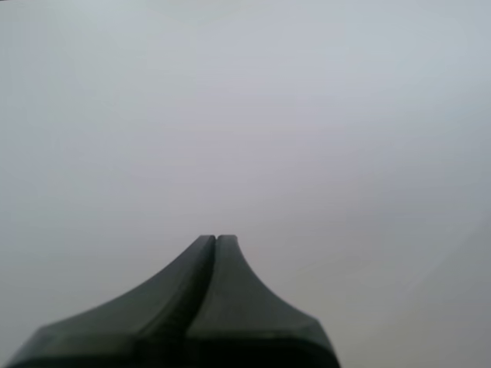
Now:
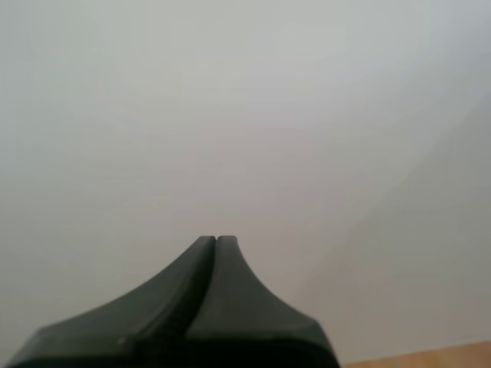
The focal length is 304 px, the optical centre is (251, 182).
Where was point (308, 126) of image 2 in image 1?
[327, 218]
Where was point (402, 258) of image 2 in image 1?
[428, 351]
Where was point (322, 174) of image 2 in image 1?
[343, 268]
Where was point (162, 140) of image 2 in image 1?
[162, 239]
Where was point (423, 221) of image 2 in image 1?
[453, 312]
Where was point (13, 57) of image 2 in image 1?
out of view
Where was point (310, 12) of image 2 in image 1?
[331, 89]
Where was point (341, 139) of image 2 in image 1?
[364, 230]
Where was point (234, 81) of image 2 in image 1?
[243, 171]
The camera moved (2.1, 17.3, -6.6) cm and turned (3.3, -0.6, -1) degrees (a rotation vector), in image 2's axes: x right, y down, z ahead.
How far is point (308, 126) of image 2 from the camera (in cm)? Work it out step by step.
Match in image 1: (327, 218)
Lens distortion: small
Corrected for the turn = (327, 218) rotated by (-3.3, 0.6, 1) degrees = (330, 237)
Shift in y = 237 - 126 = 111 px
Pixels from centre = 237 - 182 = 55 px
Depth = (focal length * move down - pixels from centre * move ahead) / shift = (304 * 17.3 - 55 * (-6.6)) / 111 = (5259.2 - (-363)) / 111 = 5622.2 / 111 = 50.7 cm
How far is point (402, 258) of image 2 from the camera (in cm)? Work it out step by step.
Match in image 1: (428, 351)
Lens distortion: small
Corrected for the turn = (428, 351) rotated by (-3.3, 0.6, 1) degrees = (435, 379)
Shift in y = 379 - 258 = 121 px
Pixels from centre = 379 - 182 = 197 px
Depth = (focal length * move down - pixels from centre * move ahead) / shift = (304 * 17.3 - 197 * (-6.6)) / 121 = (5259.2 - (-1300.2)) / 121 = 6559.4 / 121 = 54.2 cm
